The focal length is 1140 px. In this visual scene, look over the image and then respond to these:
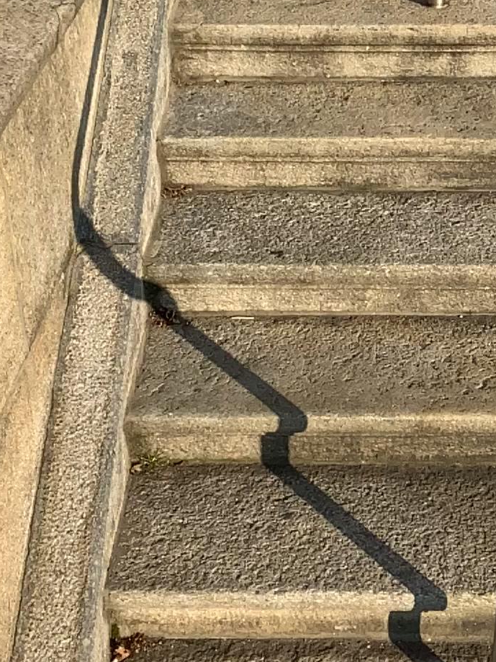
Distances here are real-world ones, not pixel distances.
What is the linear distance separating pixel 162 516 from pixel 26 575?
0.88ft

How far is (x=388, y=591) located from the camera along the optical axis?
191 centimetres

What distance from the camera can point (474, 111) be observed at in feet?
8.40

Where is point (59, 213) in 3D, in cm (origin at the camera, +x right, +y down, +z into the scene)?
(-31, -20, 191)

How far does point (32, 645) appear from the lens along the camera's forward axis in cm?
178

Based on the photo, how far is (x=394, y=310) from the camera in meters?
2.24

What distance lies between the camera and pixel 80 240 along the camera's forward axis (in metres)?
2.09

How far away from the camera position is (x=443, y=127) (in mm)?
2512

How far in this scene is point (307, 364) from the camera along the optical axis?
2198mm

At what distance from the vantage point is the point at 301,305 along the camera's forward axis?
7.32 ft

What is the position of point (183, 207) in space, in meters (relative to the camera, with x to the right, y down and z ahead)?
(-0.13, -0.25, 2.37)

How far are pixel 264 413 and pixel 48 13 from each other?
833 millimetres

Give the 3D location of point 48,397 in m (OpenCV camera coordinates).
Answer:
(-0.34, 0.11, 1.97)

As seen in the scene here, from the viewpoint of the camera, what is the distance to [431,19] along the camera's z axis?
2728mm
